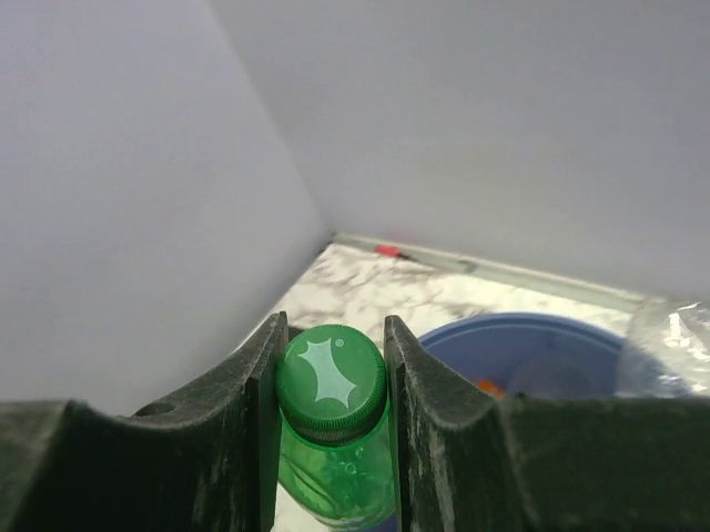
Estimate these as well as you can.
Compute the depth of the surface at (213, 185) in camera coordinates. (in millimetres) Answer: It's about 797 mm away.
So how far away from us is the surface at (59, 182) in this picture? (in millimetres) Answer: Estimated at 614 mm.
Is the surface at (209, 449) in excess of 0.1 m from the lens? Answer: No
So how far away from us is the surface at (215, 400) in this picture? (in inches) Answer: Approximately 3.1 in.
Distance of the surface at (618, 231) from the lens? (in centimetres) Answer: Approximately 59.4 cm.
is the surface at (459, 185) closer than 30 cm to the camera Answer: No
